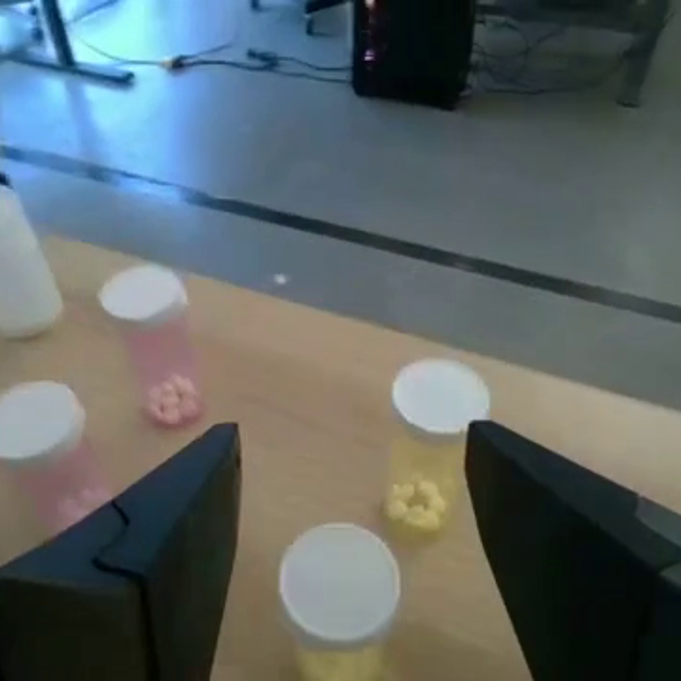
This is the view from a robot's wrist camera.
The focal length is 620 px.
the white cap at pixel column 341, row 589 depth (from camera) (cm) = 12.9
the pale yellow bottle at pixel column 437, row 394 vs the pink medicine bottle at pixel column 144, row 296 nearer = pale yellow bottle
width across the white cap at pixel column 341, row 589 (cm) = 2.6
